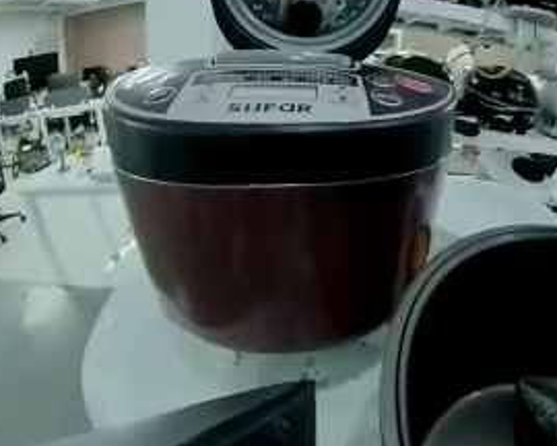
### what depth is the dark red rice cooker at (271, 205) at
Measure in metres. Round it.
The depth is 0.14m.

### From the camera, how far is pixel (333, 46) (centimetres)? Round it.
41cm or so.

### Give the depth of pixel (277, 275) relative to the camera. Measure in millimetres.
Maybe 159mm.

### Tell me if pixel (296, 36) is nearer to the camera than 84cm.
yes

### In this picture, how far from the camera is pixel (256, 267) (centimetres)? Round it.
16cm from the camera.

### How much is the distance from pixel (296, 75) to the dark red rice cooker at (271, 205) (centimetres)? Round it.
Estimated: 7cm.

